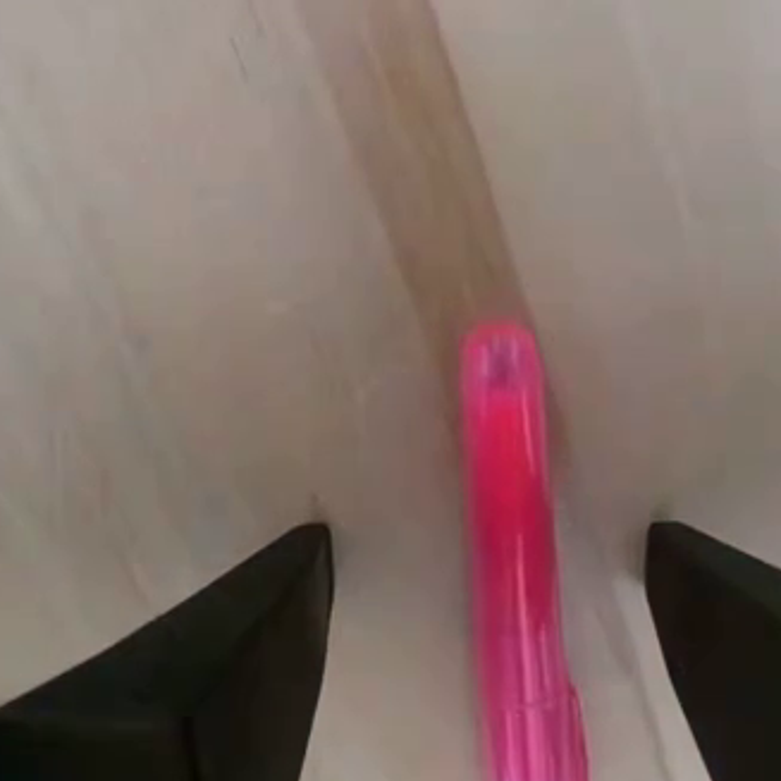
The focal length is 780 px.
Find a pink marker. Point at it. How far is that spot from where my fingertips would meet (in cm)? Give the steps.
Where the fingertips would meet: pixel (498, 563), depth: about 11.0 cm
Pink marker: pixel (514, 615), depth: about 9.7 cm
Forward = object depth - fingertip depth = 9.7 - 11.0 = -1.3 cm
Right of the fingertips: about 0.1 cm
Down from the fingertips: about 0.4 cm
Total distance = sqrt(forward^2 + right^2 + down^2) = sqrt((-1.3)^2 + 0.1^2 + 0.4^2) = 1.4 cm
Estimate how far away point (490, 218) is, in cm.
8.7
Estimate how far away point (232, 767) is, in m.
0.067
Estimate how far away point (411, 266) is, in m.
0.089
